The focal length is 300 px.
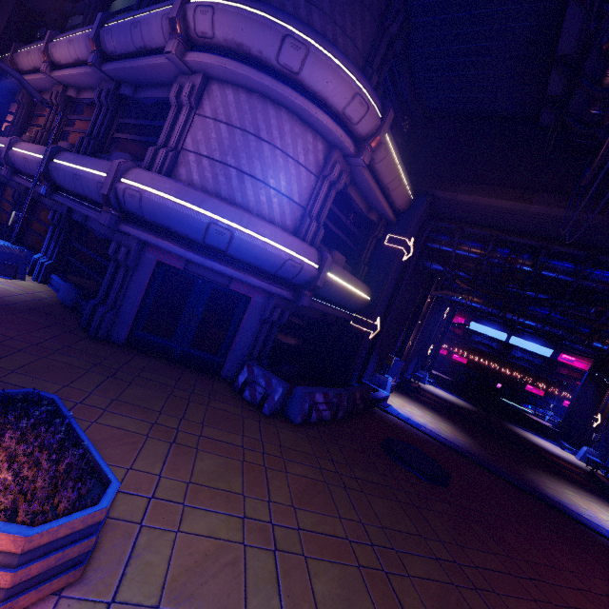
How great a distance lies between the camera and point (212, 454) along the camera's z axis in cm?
557

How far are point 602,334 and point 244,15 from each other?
25.1 metres

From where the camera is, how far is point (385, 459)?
27.6ft

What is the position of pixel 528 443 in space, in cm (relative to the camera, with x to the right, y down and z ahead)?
(1418, 882, 1927)

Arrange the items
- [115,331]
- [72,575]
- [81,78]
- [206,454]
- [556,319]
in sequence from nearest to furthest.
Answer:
[72,575], [206,454], [115,331], [81,78], [556,319]

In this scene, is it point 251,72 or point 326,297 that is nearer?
point 251,72

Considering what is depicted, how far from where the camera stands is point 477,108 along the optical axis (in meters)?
12.0

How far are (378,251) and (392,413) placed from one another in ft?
23.0

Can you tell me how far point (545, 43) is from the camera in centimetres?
879

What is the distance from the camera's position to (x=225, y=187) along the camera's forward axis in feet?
26.5

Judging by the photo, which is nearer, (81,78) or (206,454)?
(206,454)

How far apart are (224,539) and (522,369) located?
60341 mm

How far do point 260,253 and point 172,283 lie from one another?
9.75 ft

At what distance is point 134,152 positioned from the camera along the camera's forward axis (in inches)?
399

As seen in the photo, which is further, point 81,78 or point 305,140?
point 81,78

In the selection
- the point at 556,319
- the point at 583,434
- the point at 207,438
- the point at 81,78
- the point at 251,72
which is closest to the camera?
the point at 207,438

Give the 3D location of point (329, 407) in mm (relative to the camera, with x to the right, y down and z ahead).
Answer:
(777, 3181, 9383)

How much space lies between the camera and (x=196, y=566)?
349 centimetres

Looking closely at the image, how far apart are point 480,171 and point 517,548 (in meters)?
11.9

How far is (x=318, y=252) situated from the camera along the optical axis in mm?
9055

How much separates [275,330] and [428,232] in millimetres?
10962

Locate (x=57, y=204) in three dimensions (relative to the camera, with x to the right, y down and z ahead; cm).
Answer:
(-918, -373, 1132)

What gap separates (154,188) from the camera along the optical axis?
728 centimetres
